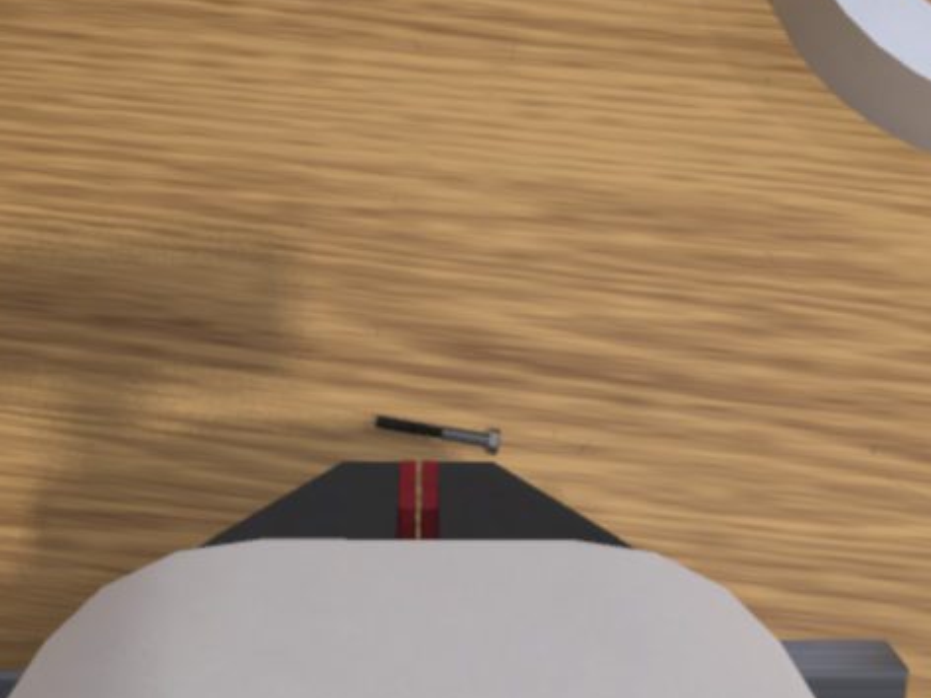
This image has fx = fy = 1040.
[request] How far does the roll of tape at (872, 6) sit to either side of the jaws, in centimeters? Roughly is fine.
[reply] Best guess: 10cm to the right.
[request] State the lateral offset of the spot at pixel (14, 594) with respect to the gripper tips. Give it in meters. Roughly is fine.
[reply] About 0.08m to the left, I think.
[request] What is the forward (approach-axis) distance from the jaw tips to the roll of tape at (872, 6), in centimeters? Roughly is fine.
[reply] 8cm ahead.
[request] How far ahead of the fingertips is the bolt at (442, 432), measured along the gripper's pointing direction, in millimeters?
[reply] 56mm more.
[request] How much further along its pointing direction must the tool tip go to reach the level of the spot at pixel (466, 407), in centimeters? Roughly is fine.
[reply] 6cm ahead.
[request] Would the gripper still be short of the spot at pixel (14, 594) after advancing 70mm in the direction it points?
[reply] No
